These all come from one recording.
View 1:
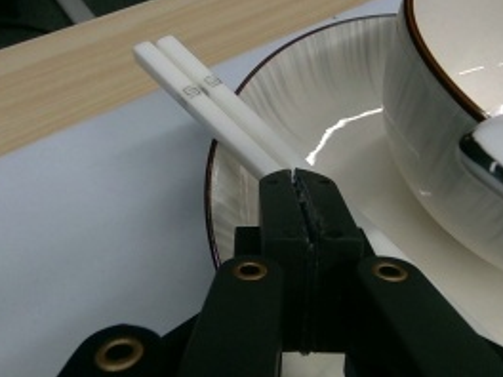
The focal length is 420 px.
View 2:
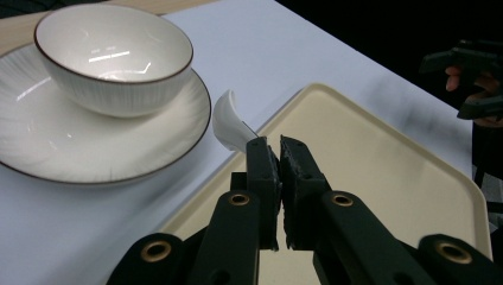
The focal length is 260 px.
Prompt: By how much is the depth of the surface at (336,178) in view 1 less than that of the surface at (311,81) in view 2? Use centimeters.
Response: 25.2 centimeters.

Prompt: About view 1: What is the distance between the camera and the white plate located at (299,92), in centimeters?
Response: About 16.0 centimeters.

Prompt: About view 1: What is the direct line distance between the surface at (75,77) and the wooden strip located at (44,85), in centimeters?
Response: About 1.5 centimeters.

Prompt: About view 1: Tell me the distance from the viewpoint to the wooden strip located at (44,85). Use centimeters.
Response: About 21.4 centimeters.

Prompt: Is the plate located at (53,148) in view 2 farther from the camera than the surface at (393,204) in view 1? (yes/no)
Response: Yes.

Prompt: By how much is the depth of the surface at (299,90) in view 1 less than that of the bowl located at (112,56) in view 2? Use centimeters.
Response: 8.6 centimeters.

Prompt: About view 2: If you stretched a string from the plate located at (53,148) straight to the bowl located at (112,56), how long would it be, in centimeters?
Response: About 10.1 centimeters.

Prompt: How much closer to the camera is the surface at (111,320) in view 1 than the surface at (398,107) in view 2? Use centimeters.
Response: 30.3 centimeters.

